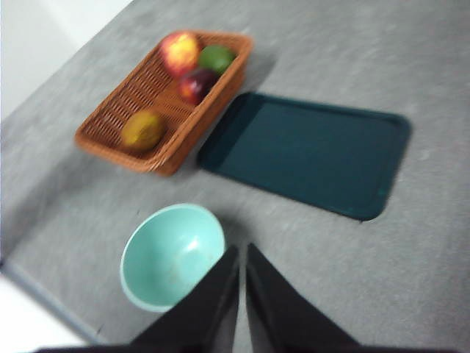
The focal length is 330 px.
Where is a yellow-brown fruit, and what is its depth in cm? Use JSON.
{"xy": [143, 130], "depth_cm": 50.0}
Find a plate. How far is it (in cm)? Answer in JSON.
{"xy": [308, 151], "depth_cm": 45.0}
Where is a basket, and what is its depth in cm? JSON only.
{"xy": [118, 110], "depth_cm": 57.3}
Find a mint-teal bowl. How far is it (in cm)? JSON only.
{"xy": [172, 254], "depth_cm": 41.4}
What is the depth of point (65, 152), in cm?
60.6
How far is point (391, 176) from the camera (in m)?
0.394
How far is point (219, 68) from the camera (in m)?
0.526
